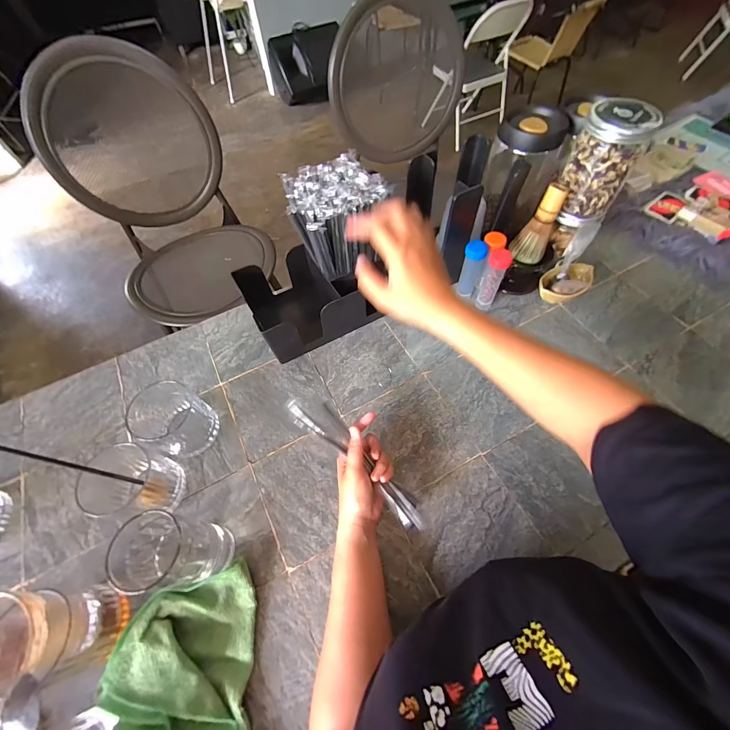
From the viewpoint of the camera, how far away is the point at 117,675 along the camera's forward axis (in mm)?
369

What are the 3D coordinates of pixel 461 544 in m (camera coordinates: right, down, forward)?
(0.123, 0.227, 0.427)

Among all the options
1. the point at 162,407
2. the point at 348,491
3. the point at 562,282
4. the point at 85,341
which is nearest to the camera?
the point at 348,491

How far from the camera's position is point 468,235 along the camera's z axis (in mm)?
553

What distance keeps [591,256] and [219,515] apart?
0.81 m

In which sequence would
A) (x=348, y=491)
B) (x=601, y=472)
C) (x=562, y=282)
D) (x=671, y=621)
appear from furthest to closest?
(x=562, y=282) → (x=348, y=491) → (x=601, y=472) → (x=671, y=621)

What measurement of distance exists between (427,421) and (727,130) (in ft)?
3.75

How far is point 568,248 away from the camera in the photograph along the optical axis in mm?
571

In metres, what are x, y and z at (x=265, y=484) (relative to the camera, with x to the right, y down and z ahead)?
(-0.140, 0.168, 0.475)

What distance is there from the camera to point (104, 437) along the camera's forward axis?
20.92 inches

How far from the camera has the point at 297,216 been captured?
456 millimetres

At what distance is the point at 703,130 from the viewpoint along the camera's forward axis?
2.832 feet

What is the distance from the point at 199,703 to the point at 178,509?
0.683 ft

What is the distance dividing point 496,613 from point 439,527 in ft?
0.62

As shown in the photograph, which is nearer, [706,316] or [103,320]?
[706,316]

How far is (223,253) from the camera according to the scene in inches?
47.78

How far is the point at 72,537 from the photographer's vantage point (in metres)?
0.45

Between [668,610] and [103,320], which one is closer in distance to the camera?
[668,610]

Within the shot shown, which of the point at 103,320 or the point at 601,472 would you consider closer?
the point at 601,472

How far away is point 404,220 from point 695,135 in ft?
3.46

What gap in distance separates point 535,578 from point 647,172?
0.97m

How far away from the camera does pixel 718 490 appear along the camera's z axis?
0.21 metres

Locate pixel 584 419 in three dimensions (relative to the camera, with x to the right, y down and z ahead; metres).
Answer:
(0.209, 0.051, 0.317)
